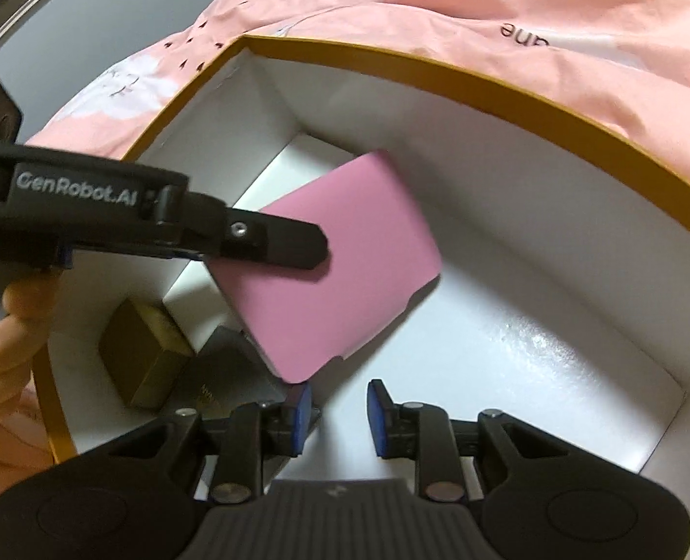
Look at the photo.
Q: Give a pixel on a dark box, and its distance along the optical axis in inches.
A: 223,368, 7 in
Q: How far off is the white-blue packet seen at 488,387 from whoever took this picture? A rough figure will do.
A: no white-blue packet visible
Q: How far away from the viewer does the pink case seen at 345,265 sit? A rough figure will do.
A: 6 in
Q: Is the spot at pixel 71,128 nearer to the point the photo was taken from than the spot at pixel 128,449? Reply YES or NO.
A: NO
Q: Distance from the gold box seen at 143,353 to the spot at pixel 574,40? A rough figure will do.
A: 15 in
